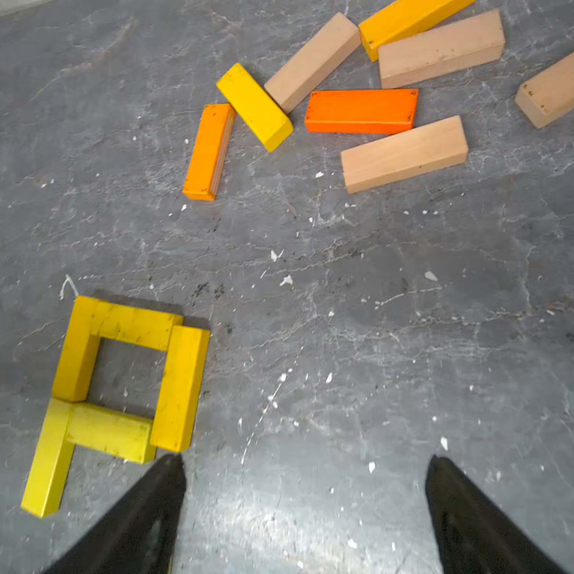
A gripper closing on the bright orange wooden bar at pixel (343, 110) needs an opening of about 0.033m.
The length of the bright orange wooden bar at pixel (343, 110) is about 0.089m.
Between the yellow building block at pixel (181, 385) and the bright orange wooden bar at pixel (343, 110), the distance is 0.248m.
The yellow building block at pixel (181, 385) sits 0.259m from the camera.
